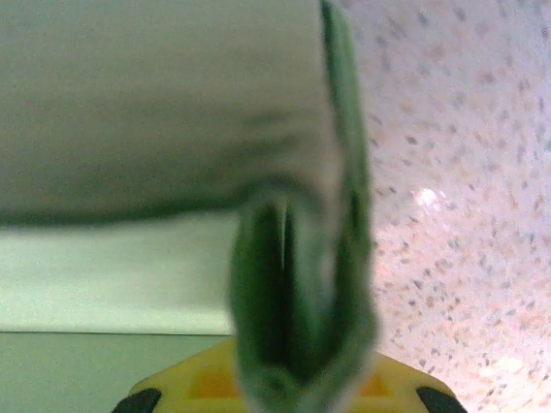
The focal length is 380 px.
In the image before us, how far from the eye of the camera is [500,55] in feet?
0.30

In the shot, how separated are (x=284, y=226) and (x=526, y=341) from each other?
9.7cm

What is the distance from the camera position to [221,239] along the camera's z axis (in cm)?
12.0

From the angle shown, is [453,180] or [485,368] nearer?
[453,180]

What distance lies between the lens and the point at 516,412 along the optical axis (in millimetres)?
147

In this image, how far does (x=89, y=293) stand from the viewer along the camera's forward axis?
0.13 metres

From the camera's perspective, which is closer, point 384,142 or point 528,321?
point 384,142

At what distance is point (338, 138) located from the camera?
0.11 m

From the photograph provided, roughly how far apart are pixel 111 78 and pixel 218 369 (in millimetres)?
78

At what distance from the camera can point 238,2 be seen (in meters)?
0.09

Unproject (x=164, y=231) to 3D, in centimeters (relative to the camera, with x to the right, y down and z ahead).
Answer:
(-3.5, 0.8, 11.9)

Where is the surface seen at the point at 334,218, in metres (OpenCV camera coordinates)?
(0.018, 0.004, 0.117)

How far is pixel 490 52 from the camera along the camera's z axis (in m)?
0.09

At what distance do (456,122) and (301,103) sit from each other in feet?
0.14

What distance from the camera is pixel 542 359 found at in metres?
0.14

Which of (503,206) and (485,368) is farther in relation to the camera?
(485,368)

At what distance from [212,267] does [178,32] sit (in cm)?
6.9
